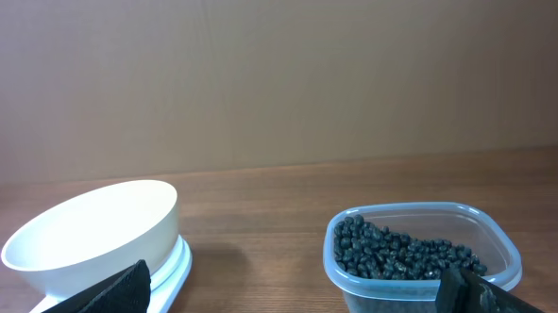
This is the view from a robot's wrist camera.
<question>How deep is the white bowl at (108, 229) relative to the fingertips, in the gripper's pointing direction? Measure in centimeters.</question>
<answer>Around 25.7 centimeters forward.</answer>
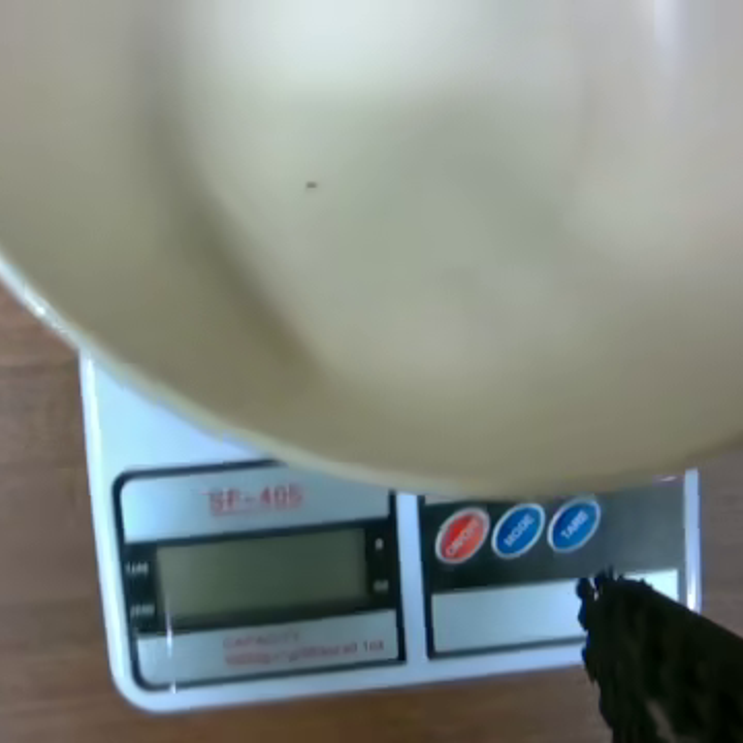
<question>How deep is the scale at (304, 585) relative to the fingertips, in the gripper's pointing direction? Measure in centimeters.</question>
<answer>Around 5.5 centimeters forward.</answer>
